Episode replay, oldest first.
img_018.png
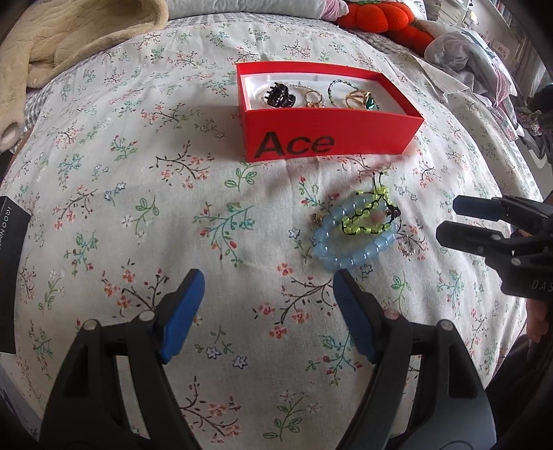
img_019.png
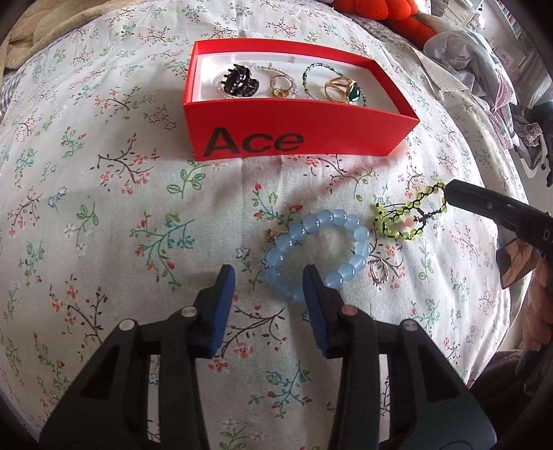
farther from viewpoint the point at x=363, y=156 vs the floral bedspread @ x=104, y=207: The point at x=363, y=156.
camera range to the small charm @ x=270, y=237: 14 centimeters.
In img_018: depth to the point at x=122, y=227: 14 centimeters.
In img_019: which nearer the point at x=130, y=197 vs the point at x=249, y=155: The point at x=130, y=197.
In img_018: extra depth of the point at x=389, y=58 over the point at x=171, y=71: 10 centimeters.
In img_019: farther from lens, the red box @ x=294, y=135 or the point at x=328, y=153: The point at x=328, y=153.
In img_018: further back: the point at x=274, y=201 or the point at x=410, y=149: The point at x=410, y=149.
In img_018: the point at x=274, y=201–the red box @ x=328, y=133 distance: 7 centimeters.
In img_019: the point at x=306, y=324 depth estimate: 12 centimeters.
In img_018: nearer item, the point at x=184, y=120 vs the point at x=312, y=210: The point at x=312, y=210.
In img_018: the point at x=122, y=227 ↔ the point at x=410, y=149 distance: 31 centimeters.
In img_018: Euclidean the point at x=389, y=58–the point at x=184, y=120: 56 centimeters.
